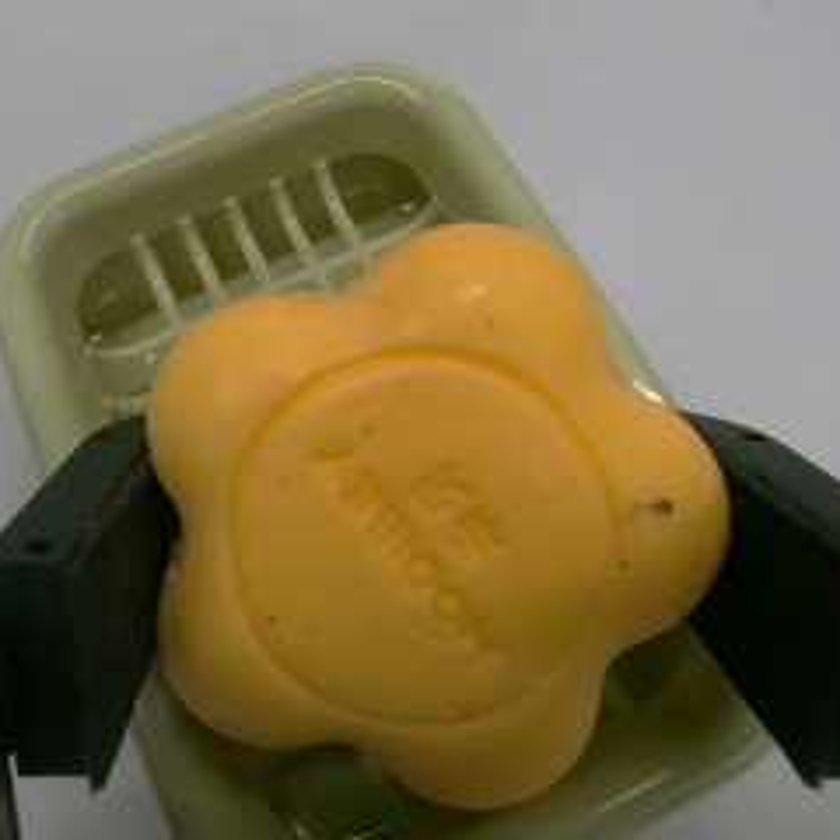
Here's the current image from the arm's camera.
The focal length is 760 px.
Query: Could you tell me the width of the yellow flower-shaped soap? I need it in cm. Just the number.
Result: 5.3
Query: Give the 3D distance separating the pale green soap dish at (260, 201) and the yellow flower-shaped soap at (449, 502). I need it in cm. Just the number.
Result: 8.6
Query: closest to cam between the pale green soap dish and the yellow flower-shaped soap?
Result: yellow flower-shaped soap
